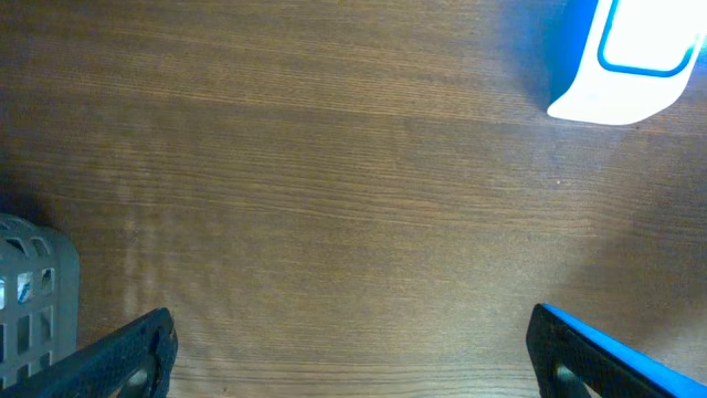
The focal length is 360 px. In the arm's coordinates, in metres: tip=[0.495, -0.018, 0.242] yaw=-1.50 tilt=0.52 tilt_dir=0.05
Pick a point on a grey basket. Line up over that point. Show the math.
Grey basket: at (38, 252)
Spot straight below the gripper: (350, 252)
Gap right in the image ≈ -0.254 m
Gap up in the image ≈ 0.002 m
Image right, in the arm's axes = (cos(yaw), sin(yaw)) = (cos(-1.50), sin(-1.50)) = (0.071, -0.997)
Image up, in the arm's axes = (-sin(yaw), cos(yaw)) = (0.997, 0.071)
Move = gap right · image right + gap up · image up = -0.254 · (0.071, -0.997) + 0.002 · (0.997, 0.071) = (-0.016, 0.253) m
Goal = tip + move = (0.495, -0.018) + (-0.016, 0.253) = (0.479, 0.235) m
Length of the move = √((-0.016)² + 0.253²) = 0.254 m
Lined up before moving (within 0.02 m)? 0.254 ≥ 0.02, so no
